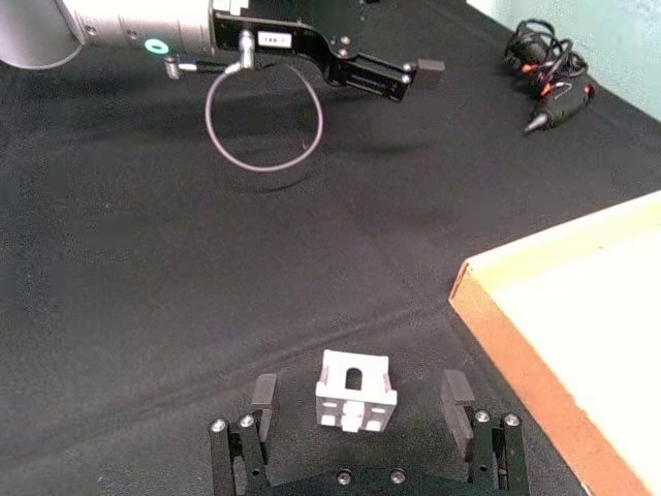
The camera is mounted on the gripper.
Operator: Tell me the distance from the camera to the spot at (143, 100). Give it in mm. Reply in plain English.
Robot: Roughly 390 mm.
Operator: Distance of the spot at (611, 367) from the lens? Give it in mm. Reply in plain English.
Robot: About 232 mm.
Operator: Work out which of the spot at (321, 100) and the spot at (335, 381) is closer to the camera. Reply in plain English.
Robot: The spot at (335, 381) sits closer.
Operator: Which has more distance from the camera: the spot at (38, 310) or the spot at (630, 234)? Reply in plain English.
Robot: The spot at (630, 234), it's more distant.
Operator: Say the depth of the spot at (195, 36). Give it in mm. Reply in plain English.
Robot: Approximately 247 mm.
